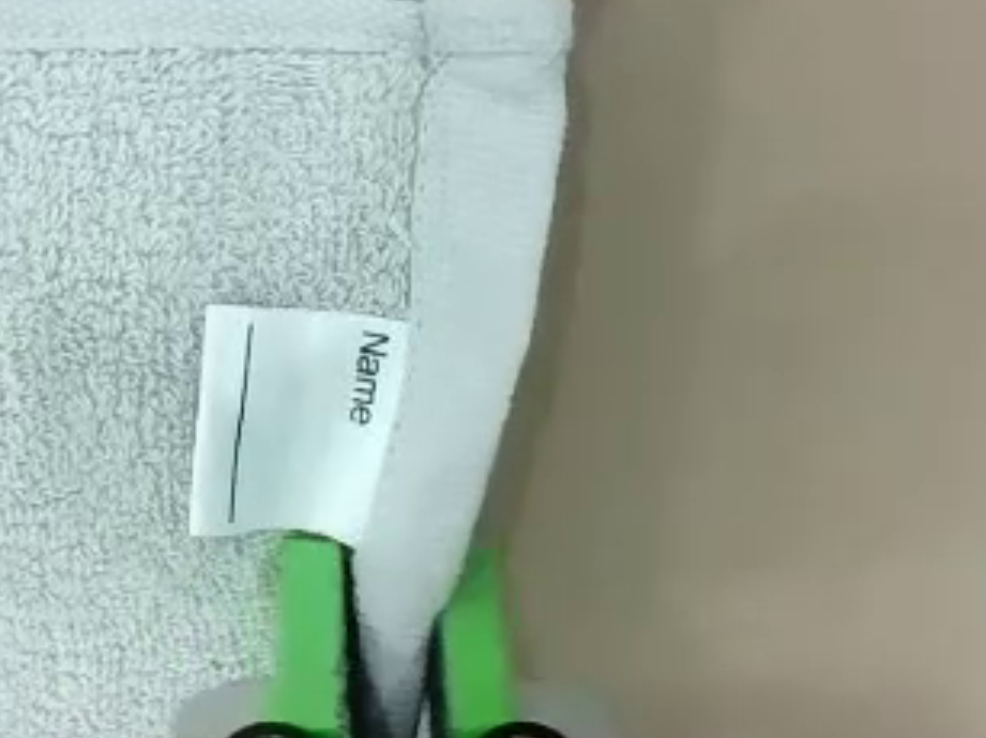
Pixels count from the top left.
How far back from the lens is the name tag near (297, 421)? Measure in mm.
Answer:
Roughly 148 millimeters.
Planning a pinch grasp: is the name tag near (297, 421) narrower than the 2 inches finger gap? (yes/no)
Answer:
Yes.
